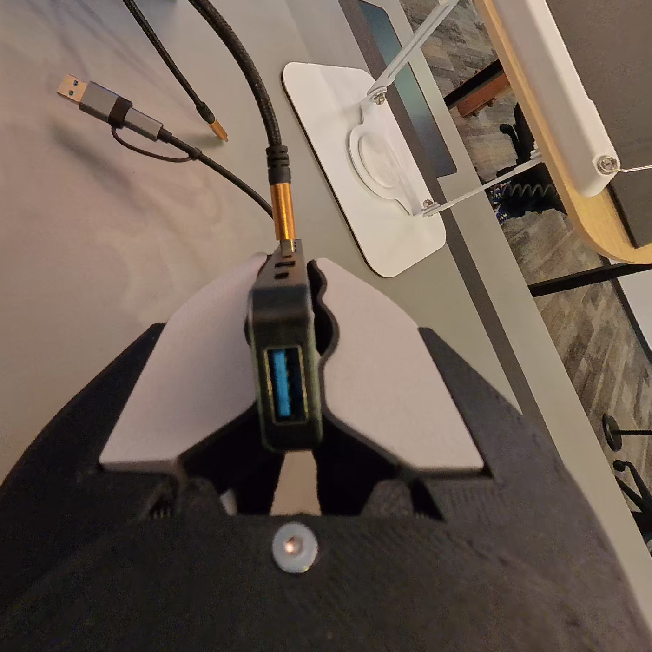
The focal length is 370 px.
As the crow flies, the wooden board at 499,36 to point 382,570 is 323 millimetres.
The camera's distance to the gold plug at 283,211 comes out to 115 millimetres.
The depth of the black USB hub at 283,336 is 61 millimetres.
